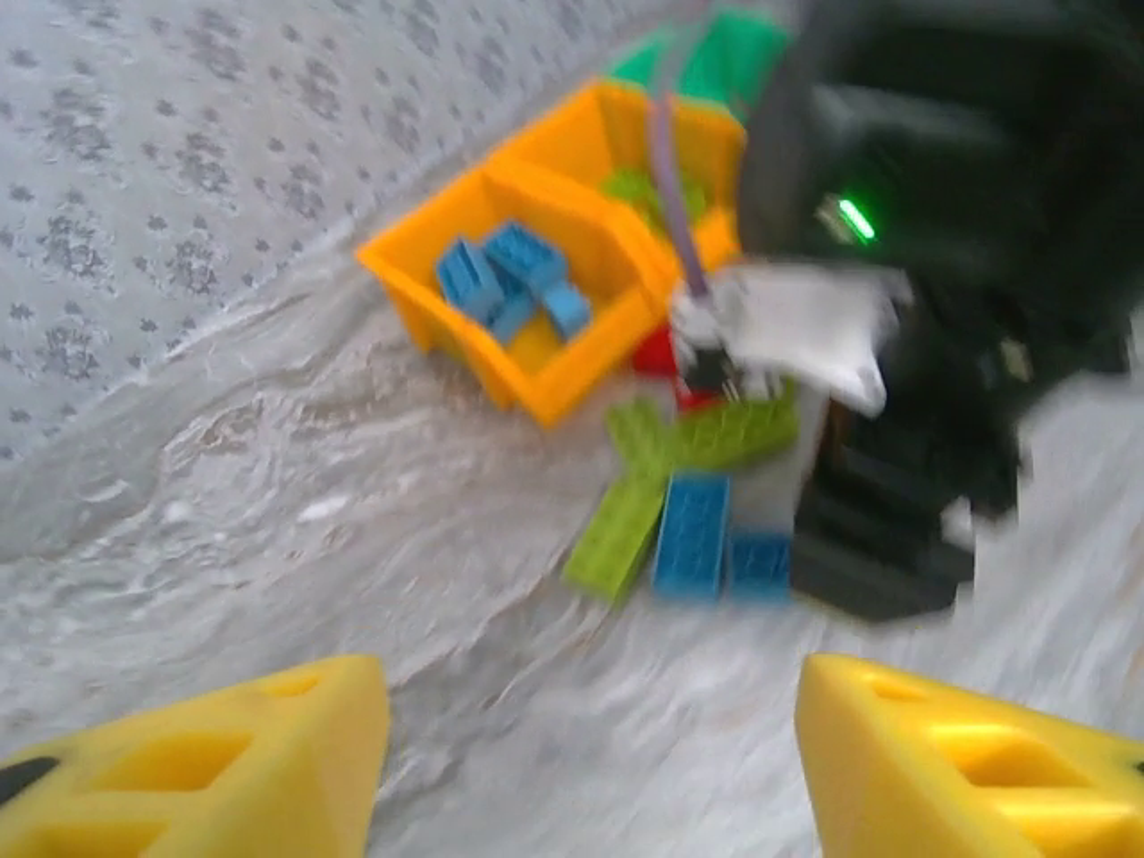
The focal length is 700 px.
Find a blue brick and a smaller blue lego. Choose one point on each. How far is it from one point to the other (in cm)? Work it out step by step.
Blue brick: pixel (692, 528), depth ~ 35.8 cm
Smaller blue lego: pixel (757, 553), depth ~ 34.3 cm
Offset across the image ~ 3.1 cm
Depth offset = 35.8 - 34.3 = 1.5 cm
Distance = sqrt(offset across the image**2 + depth offset**2) = sqrt(3.1**2 + 1.5**2) = 3.4 cm
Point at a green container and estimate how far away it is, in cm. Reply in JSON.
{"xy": [733, 61], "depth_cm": 57.6}
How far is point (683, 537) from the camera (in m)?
0.357
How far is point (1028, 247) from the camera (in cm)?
17.6
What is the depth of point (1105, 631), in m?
0.307
